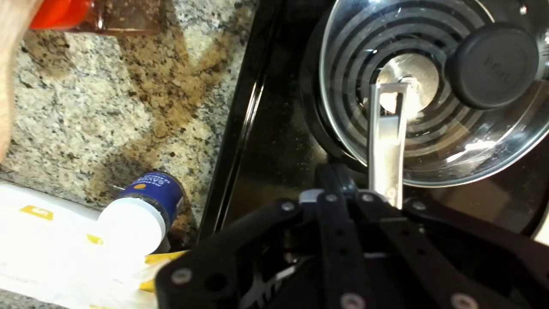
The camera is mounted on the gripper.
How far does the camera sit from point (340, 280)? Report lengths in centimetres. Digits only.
7.5
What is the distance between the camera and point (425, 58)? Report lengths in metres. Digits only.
0.266
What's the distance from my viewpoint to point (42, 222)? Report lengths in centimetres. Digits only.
36.3
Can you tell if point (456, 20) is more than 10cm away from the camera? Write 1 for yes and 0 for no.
1
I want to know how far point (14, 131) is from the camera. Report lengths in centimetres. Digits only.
37.6
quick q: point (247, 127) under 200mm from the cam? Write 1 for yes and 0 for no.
0
